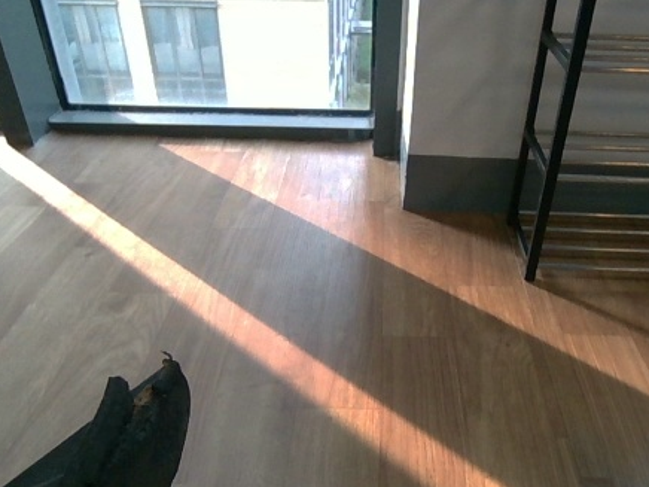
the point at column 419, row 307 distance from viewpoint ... 90.2 centimetres
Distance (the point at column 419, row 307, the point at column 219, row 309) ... 30.4 centimetres
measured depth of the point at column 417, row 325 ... 86.4 centimetres
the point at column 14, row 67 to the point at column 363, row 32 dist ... 81.9 centimetres
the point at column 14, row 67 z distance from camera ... 143.5 centimetres
